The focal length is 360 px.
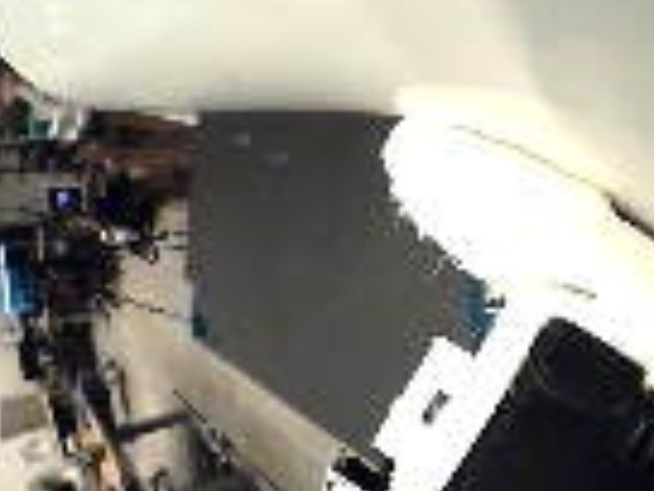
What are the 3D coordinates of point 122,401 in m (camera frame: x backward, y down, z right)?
(-3.818, 1.729, -2.507)

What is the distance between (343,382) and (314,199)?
0.643ft

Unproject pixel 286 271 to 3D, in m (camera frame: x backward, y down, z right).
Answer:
(-0.430, 0.030, -0.048)

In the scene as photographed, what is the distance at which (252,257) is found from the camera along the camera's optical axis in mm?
480

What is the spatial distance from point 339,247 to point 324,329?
3.50 inches

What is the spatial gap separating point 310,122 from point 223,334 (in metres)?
0.33

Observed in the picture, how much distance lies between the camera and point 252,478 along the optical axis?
5.996 ft

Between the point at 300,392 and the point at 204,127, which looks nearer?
the point at 300,392

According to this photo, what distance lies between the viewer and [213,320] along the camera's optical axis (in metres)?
0.56

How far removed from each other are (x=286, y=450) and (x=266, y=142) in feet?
5.54

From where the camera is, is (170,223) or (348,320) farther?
(170,223)

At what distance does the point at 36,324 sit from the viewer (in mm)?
4598

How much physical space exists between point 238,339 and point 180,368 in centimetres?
241.4

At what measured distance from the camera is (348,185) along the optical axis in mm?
364

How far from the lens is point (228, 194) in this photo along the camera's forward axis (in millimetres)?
523

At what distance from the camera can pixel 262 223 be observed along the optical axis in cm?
46.5

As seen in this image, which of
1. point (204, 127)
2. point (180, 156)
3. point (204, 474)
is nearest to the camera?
point (204, 127)

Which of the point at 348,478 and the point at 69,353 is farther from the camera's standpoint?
the point at 69,353

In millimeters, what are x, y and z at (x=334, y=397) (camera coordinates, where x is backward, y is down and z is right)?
(-373, 163, 6)

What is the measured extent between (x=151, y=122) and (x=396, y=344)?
1.18 meters

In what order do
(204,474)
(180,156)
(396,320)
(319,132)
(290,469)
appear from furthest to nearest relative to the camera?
(204,474) > (290,469) > (180,156) > (319,132) > (396,320)

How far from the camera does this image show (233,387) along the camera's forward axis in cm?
202.8

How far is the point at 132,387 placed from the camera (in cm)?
360.0
